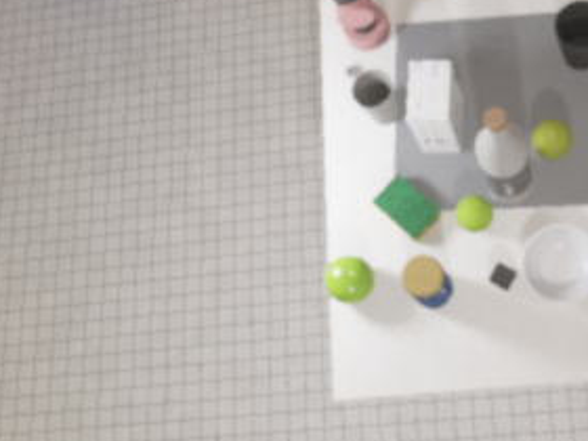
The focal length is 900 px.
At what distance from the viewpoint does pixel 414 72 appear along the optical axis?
138.2 cm

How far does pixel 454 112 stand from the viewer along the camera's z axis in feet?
4.655

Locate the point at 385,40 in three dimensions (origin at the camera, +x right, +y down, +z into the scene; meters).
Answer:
(0.161, -0.320, 1.582)

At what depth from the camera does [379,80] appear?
4.901 ft

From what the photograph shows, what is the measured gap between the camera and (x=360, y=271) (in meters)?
1.425

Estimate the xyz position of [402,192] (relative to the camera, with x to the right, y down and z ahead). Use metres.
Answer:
(0.179, -0.047, 1.479)

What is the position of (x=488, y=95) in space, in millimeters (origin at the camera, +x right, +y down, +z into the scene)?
(331, -214, 1505)

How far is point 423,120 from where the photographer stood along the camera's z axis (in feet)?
4.475

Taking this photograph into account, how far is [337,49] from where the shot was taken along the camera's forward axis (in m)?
1.614

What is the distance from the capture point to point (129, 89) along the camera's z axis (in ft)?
8.756

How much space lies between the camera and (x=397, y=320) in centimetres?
145.7

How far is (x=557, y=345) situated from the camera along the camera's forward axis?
137.0cm
